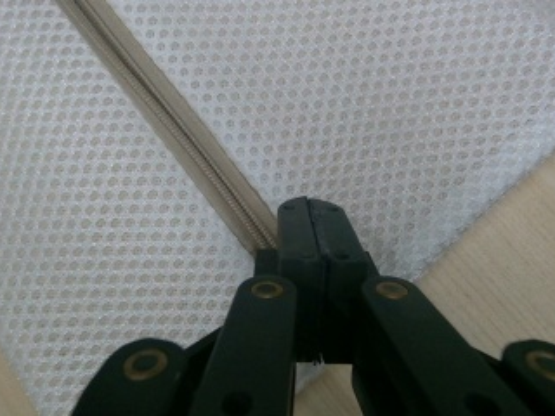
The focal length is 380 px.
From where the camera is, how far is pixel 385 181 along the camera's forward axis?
0.10 m

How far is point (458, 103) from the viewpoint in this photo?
103 mm

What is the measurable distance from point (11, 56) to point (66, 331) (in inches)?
3.69

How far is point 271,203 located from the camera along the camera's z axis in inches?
4.05

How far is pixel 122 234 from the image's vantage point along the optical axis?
10.2cm

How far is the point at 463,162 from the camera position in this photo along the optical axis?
0.12 meters

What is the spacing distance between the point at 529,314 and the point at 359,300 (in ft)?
0.25

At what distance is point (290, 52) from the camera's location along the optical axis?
0.12m

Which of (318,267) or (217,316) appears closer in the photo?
(318,267)

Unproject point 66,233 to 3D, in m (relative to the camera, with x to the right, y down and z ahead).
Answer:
(-0.067, 0.008, 0.119)

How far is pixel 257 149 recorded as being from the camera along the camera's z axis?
114 mm

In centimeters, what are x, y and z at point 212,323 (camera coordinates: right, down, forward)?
(-1.7, 2.9, 9.6)

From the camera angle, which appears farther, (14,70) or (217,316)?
(14,70)

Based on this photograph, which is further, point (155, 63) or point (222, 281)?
point (155, 63)

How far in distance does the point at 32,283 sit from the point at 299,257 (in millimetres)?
94

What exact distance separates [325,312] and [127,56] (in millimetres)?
106

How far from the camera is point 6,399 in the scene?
0.11 meters

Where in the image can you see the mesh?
(394, 96)
